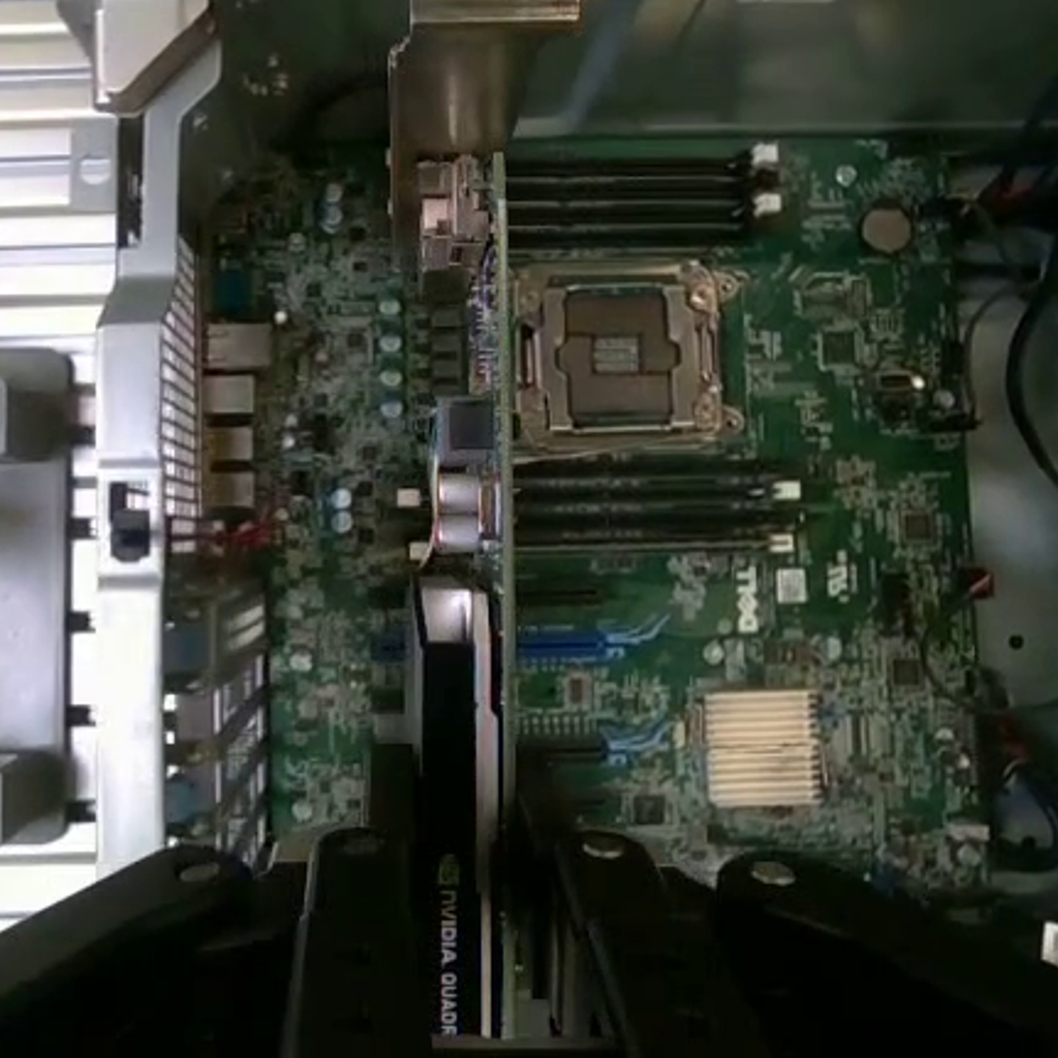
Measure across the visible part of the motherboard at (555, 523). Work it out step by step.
Actual size ≈ 29.5 cm
Endpoints: (231, 537), (965, 507)
Apparent size = sqrt((965 - 231)^2 + (537 - 507)^2) = 735 px
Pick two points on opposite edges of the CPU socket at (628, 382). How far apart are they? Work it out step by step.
Actual size ≈ 7.3 cm
Endpoints: (626, 266), (630, 446)
Apparent size = sqrt((630 - 626)^2 + (446 - 266)^2) = 180 px
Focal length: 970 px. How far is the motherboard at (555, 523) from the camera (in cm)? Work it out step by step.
Distance = focal length * actual size / apparent size = 970 * 29.5 / 735 = 38.9 cm
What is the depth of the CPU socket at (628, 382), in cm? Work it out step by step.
Distance = focal length * actual size / apparent size = 970 * 7.3 / 180 = 39.3 cm
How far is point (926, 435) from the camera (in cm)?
39.1
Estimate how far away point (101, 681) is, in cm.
23.9
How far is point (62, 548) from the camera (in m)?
0.405
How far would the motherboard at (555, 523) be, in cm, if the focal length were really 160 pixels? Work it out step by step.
Distance = focal length * actual size / apparent size = 160 * 29.5 / 735 = 6.4 cm
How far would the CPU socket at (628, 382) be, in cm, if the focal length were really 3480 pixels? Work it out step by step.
Distance = focal length * actual size / apparent size = 3480 * 7.3 / 180 = 141.1 cm
